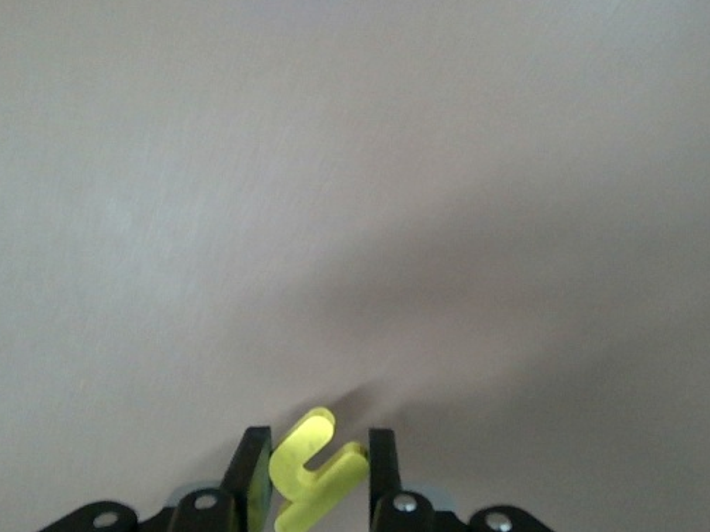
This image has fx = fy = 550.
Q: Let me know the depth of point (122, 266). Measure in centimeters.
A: 18.8 cm
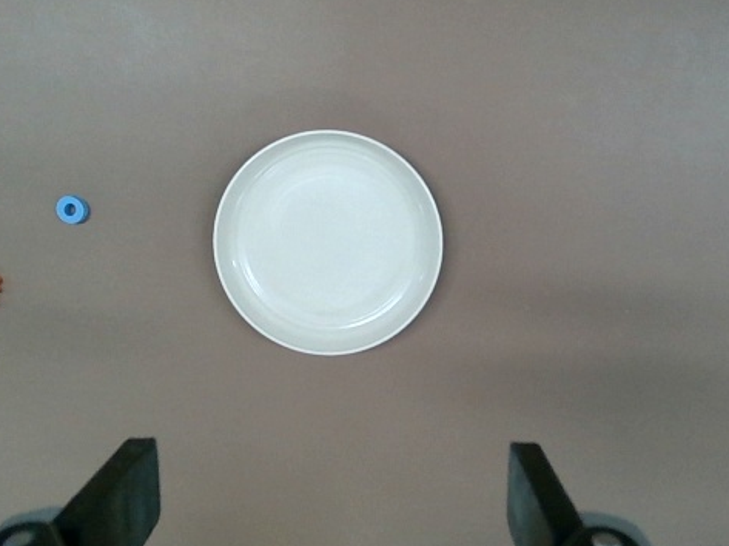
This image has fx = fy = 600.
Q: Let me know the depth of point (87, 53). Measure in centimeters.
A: 51.2 cm
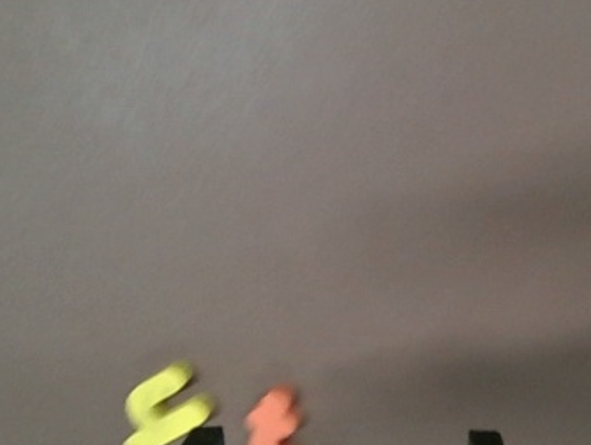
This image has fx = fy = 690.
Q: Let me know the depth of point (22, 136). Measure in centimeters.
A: 25.3 cm
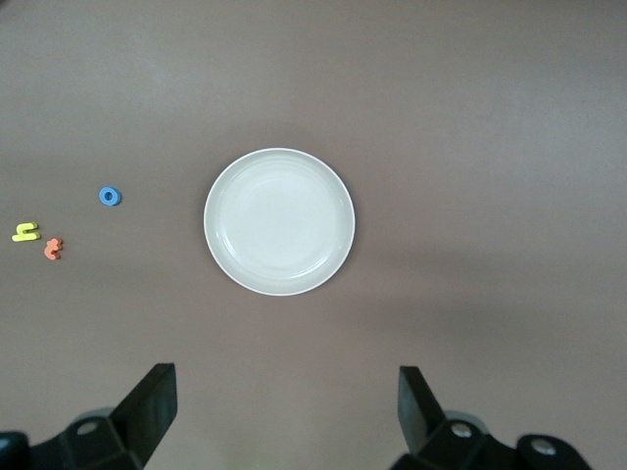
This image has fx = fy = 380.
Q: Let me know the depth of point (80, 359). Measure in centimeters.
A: 56.9 cm
